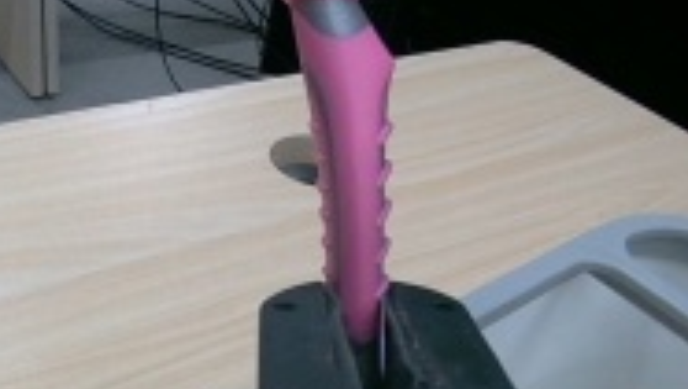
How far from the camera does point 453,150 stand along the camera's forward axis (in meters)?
0.447

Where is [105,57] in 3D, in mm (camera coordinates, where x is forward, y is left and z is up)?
(1888, 557, 316)

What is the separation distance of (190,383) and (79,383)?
3.7cm

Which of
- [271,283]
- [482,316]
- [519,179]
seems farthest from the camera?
[519,179]

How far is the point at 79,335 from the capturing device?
27.6 centimetres

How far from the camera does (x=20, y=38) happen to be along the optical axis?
1.676 meters

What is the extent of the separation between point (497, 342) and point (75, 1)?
2.058 metres

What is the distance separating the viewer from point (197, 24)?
2.081 metres

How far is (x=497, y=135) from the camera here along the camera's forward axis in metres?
0.476

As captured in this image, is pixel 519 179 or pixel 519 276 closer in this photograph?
pixel 519 276

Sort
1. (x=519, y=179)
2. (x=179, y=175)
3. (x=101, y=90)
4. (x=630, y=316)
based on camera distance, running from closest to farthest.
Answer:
(x=630, y=316) < (x=179, y=175) < (x=519, y=179) < (x=101, y=90)

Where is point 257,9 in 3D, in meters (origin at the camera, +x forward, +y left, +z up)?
(2.082, 0.222, 0.460)

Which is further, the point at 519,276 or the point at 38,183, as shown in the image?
the point at 38,183

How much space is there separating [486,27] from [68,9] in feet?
3.840

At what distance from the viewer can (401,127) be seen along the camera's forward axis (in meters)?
0.457

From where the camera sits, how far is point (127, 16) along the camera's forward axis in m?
2.038

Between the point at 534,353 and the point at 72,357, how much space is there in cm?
16.3

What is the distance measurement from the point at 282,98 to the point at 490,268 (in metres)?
0.166

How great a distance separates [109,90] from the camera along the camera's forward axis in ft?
5.791

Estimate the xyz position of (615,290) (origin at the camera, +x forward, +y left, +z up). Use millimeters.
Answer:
(174, -58, -21)

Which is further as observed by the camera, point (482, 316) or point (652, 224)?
point (652, 224)

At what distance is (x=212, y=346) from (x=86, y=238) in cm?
7.7

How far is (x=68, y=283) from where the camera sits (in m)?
0.297
